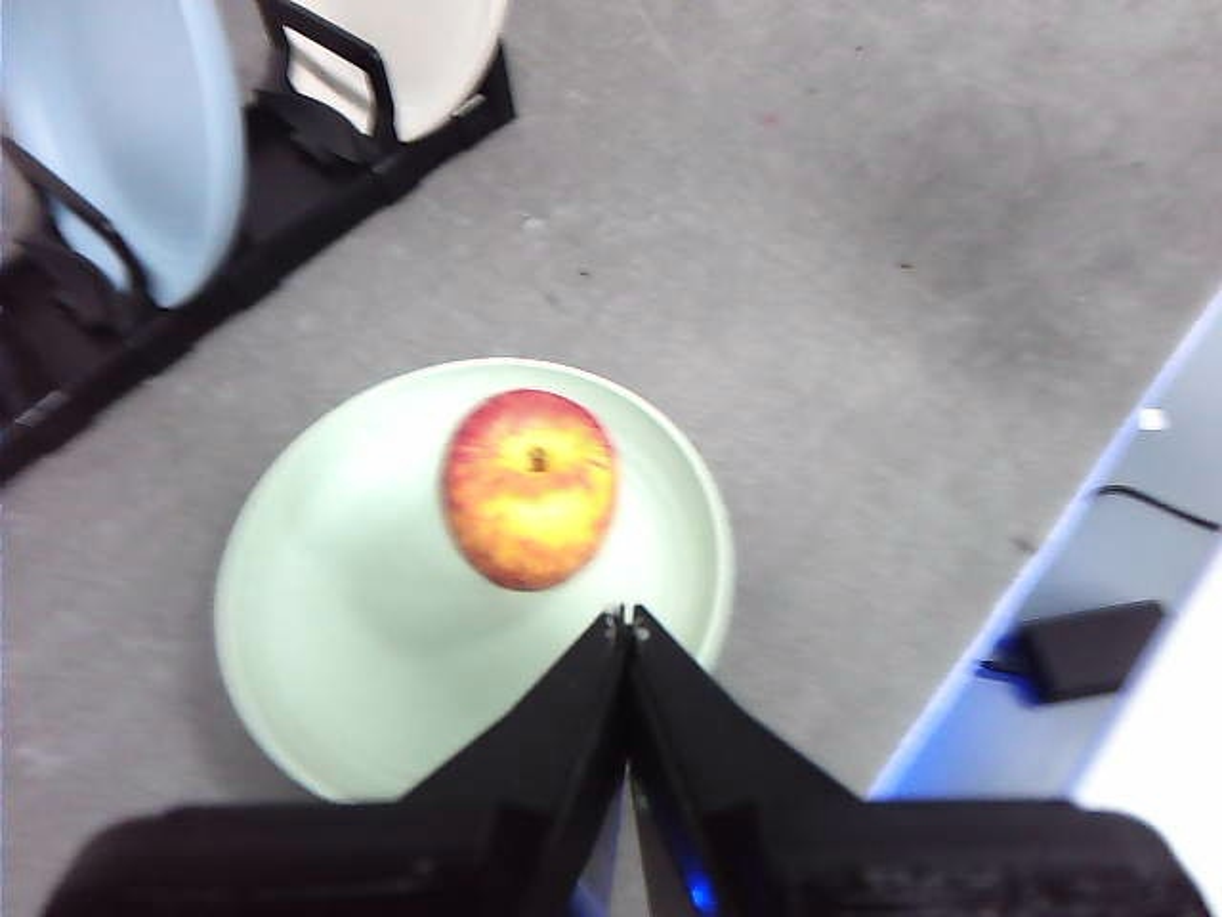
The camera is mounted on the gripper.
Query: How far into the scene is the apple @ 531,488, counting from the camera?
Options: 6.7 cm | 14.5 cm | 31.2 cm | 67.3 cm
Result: 31.2 cm
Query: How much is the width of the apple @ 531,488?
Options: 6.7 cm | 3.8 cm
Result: 6.7 cm
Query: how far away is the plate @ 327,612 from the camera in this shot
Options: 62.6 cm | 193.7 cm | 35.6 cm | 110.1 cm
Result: 35.6 cm
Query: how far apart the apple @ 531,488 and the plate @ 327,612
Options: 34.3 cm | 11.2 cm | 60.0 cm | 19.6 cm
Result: 11.2 cm
